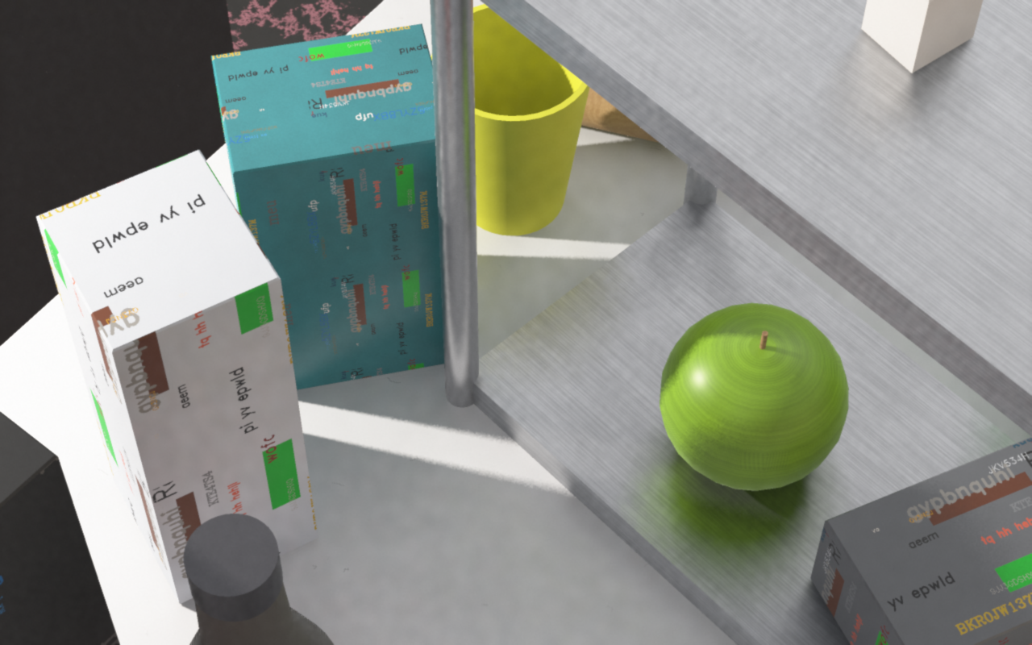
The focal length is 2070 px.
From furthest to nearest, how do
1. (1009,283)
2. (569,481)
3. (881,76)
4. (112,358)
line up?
(569,481) > (112,358) > (881,76) > (1009,283)

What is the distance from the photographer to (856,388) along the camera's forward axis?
0.950m

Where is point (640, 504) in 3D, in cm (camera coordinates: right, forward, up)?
(5.5, 91.3, -8.0)

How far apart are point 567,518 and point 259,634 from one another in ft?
0.916

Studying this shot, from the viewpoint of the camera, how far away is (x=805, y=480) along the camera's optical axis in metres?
0.921

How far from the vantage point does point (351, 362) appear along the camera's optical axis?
0.959m

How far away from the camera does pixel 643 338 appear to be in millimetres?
965

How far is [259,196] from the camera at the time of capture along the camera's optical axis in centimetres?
84.9

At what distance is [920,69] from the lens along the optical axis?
69.8 cm

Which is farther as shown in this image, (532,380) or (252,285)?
(532,380)

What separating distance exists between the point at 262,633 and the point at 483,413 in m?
0.303

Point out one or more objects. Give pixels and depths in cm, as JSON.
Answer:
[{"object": "box", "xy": [184, 357], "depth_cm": 77.0}]

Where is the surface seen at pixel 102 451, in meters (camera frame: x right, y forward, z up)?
(-0.190, 0.948, -0.059)

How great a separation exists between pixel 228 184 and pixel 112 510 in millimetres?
193

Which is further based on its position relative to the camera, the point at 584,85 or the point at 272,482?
the point at 584,85

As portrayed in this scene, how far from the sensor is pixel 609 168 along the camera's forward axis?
104.8 cm

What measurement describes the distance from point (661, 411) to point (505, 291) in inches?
5.28

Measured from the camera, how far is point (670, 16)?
71.2cm
